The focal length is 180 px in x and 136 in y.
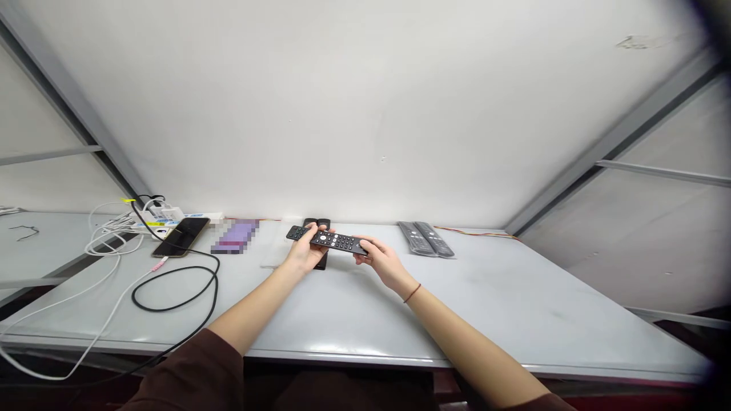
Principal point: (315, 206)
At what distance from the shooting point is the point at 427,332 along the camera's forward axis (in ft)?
0.912

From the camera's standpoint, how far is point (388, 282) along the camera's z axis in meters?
0.321

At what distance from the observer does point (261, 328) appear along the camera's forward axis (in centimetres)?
27.0

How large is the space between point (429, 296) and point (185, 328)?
387 millimetres

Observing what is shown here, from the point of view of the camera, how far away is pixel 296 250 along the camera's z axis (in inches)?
13.41

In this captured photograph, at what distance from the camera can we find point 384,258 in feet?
1.052

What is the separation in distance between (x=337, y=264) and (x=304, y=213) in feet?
0.804

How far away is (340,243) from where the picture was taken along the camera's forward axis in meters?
0.355

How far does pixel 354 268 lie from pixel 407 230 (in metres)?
0.230

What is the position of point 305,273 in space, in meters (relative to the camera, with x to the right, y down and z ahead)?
(-0.018, 0.163, 0.330)

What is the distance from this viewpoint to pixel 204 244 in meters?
0.471

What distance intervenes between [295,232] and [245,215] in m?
0.299

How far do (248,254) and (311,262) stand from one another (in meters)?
0.203

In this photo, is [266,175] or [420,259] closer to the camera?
[420,259]

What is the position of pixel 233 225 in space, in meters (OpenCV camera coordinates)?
(-0.248, 0.079, 0.548)

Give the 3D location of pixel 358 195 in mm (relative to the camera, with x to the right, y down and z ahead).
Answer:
(138, -44, 580)

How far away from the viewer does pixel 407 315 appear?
11.99 inches

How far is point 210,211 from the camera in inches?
23.31

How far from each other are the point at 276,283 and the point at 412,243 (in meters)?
0.362
